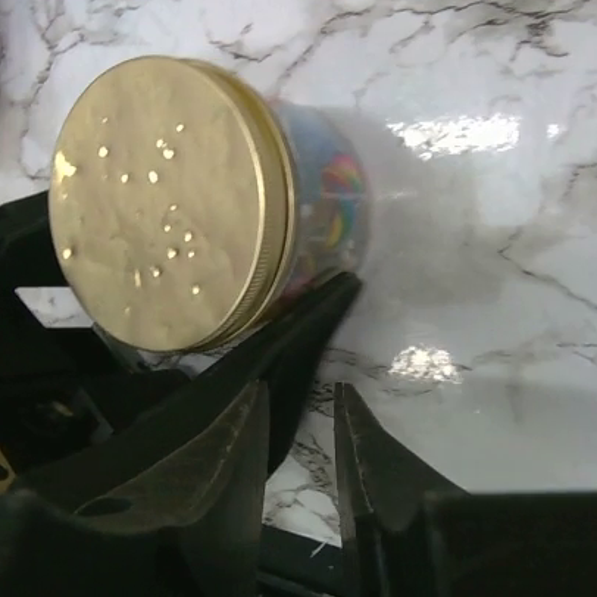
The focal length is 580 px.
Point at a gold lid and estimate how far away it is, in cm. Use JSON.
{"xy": [171, 186], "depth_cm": 15.8}
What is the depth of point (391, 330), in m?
0.206
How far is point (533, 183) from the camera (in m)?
0.176
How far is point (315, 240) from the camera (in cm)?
17.2
